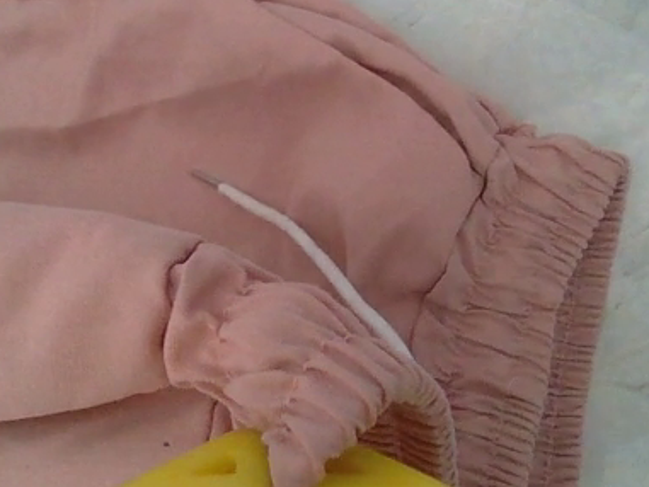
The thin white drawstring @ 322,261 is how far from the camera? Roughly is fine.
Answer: 9in
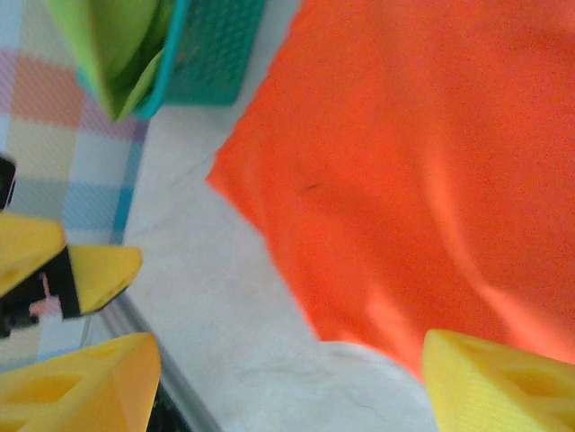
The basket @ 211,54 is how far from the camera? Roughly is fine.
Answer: 13in
